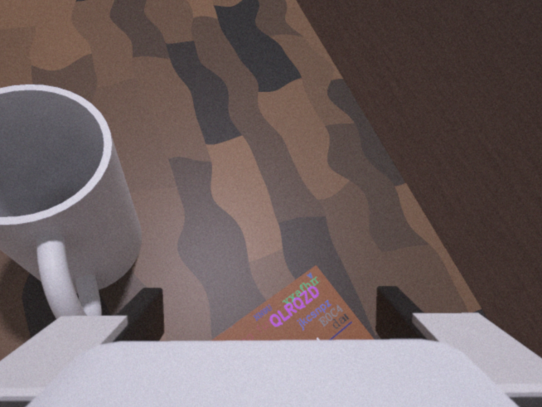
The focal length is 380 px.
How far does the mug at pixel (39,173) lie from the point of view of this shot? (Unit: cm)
21 cm

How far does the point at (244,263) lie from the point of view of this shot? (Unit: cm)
25 cm

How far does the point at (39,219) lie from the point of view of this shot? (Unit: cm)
14 cm

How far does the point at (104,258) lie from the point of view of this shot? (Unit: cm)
20 cm

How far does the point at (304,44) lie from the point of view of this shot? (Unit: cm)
35 cm

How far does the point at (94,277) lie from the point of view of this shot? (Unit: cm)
20 cm

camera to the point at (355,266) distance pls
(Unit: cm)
26 cm

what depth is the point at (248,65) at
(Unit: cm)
33 cm

